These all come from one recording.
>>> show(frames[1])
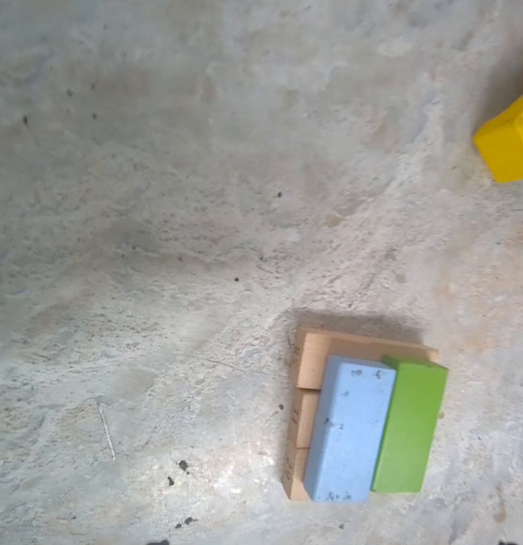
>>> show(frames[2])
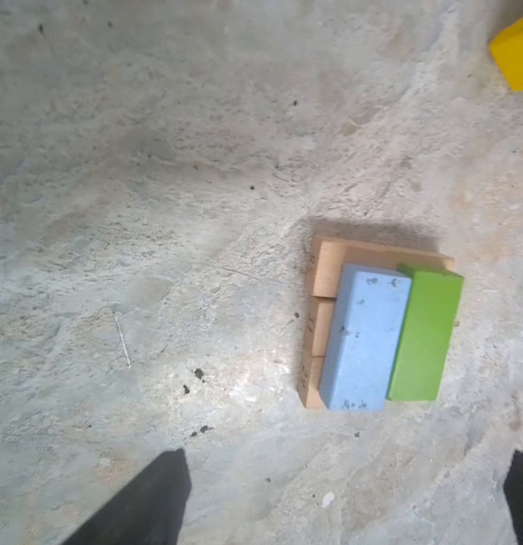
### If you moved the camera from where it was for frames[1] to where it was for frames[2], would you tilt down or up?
Down

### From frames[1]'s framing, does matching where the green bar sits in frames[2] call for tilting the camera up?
No

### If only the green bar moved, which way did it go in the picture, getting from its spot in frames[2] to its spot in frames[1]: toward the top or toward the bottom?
Toward the bottom

